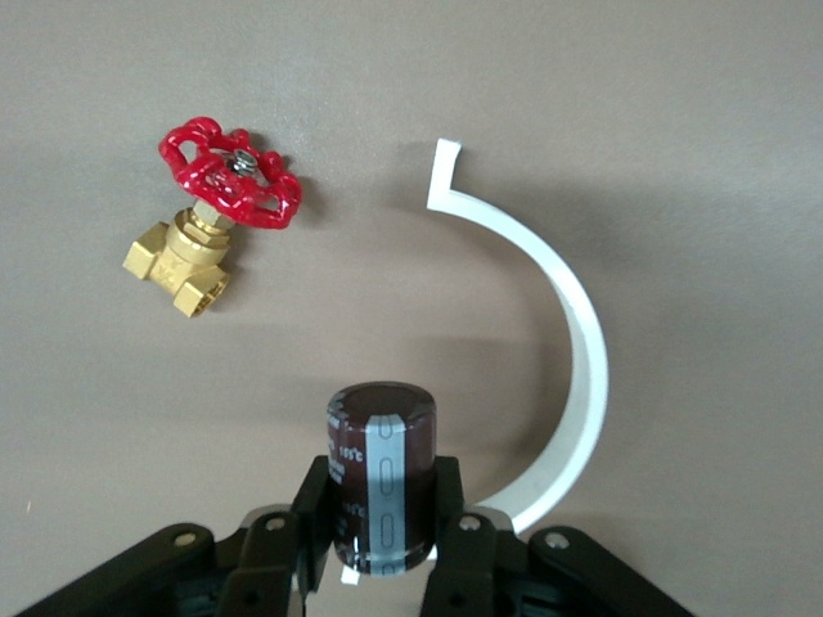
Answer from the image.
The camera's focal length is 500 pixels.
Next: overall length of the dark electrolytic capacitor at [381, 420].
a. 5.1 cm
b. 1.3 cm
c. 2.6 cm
a. 5.1 cm
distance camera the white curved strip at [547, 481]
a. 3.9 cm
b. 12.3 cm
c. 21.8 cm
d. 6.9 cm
c. 21.8 cm
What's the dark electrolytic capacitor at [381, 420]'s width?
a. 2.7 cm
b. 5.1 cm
a. 2.7 cm
